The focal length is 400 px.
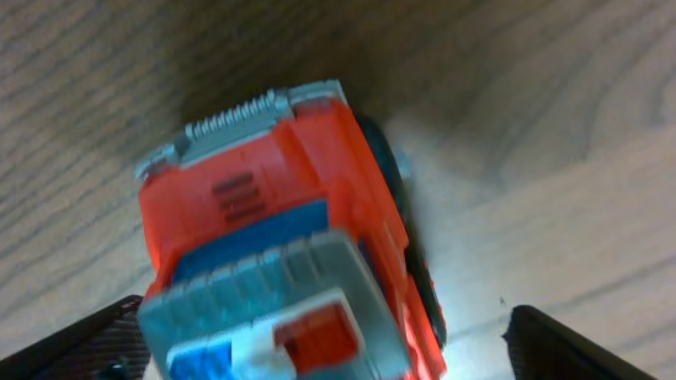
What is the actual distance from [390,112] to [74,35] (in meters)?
0.09

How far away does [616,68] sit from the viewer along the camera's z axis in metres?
0.12

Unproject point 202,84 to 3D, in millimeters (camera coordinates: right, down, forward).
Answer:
(-40, -31, 115)

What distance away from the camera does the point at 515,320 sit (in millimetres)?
92

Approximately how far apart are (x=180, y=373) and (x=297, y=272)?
0.082 feet

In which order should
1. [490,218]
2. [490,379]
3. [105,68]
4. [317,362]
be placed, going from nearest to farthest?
[317,362] < [105,68] < [490,218] < [490,379]

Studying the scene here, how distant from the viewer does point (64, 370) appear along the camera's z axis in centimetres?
6.7

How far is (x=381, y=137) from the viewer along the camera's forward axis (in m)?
0.12

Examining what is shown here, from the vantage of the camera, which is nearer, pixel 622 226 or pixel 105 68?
pixel 105 68

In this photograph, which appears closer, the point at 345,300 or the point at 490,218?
the point at 345,300

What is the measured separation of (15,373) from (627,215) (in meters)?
0.17

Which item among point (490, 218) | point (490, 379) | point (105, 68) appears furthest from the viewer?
point (490, 379)

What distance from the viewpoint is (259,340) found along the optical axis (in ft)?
0.21

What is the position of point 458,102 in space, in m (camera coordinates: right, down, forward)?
(0.036, -0.026, 0.120)

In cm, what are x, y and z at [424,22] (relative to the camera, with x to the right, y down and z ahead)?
(2.4, -4.7, 11.3)

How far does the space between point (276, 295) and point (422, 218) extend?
79mm

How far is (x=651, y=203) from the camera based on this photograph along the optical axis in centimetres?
13.4

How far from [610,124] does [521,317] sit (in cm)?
7.5

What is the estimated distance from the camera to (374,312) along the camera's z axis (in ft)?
0.21

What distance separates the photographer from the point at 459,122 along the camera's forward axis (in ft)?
0.40

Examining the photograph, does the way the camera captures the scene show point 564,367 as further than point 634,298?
No

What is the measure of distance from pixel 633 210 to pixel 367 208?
10.9cm

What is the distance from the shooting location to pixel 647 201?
5.27 inches
